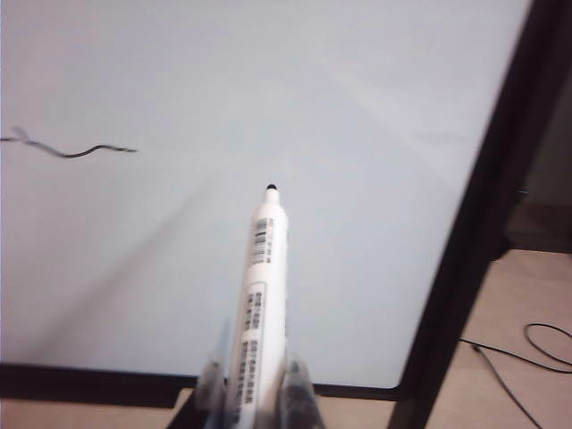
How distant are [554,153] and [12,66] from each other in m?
2.52

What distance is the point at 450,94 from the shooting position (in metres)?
0.29

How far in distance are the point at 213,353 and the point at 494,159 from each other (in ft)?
0.99

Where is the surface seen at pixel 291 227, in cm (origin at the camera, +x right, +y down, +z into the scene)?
(0.1, 1.2, 33.5)

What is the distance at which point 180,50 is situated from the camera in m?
0.28

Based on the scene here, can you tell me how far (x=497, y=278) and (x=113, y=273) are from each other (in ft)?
7.14

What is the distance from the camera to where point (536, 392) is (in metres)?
1.43

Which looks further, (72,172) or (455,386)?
(455,386)

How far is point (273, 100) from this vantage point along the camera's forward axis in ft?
0.96

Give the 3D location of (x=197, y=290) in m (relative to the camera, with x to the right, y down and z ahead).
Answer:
(-0.084, 0.069, 0.362)

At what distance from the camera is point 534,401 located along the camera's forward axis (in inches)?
54.67

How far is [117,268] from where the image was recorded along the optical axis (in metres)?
0.35

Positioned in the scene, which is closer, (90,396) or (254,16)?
(254,16)

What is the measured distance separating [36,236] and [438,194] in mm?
330

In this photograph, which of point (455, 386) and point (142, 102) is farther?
point (455, 386)

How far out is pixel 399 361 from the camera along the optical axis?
15.74 inches

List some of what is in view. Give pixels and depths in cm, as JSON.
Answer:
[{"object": "pen", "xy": [262, 295], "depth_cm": 10.6}]

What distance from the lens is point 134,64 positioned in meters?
0.28
